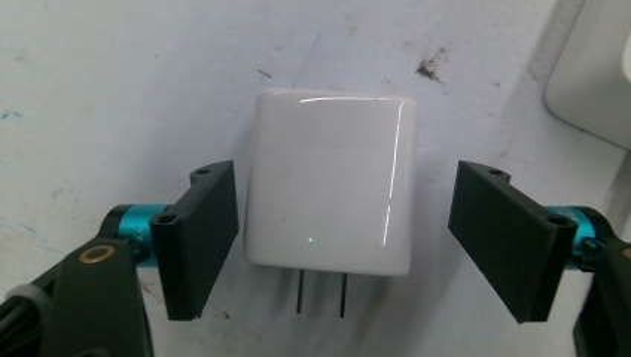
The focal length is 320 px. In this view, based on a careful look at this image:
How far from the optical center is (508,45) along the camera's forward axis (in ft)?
0.372

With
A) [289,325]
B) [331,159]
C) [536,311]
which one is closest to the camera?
[536,311]

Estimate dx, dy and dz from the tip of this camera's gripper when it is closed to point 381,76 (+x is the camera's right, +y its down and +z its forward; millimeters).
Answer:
(14, -44, 0)

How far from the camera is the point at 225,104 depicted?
0.377 ft

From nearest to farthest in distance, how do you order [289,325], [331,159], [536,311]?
[536,311], [331,159], [289,325]

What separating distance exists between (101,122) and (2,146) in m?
0.037

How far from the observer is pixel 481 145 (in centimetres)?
11.1

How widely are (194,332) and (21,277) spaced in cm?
6.4

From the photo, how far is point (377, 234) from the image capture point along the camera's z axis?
8.7cm

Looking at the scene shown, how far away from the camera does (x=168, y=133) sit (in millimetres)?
115

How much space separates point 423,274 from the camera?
109mm

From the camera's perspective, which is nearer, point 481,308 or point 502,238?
point 502,238

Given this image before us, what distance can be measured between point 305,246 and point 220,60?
0.074m

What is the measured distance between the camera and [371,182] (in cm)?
8.8

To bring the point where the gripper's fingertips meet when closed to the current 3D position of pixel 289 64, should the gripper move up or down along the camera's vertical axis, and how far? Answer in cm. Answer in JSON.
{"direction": "up", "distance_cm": 4.8}

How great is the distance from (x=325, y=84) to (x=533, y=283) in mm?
84

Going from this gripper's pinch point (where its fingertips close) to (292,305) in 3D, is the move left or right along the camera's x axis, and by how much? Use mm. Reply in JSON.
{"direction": "left", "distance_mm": 17}

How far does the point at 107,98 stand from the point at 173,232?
82 millimetres

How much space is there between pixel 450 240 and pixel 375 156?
45 millimetres

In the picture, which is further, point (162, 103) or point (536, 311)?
point (162, 103)

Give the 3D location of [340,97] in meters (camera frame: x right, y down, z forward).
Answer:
(0.007, -0.023, 0.090)

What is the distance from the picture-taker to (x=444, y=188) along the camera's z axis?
111 mm

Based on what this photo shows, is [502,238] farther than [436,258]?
No

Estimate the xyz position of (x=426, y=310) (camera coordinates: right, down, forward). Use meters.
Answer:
(0.037, 0.044, 0.108)

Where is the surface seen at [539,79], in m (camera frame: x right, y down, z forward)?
(0.078, -0.035, 0.112)

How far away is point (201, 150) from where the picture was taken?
0.114 meters

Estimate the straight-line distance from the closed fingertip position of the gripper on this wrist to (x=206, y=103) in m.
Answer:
0.060
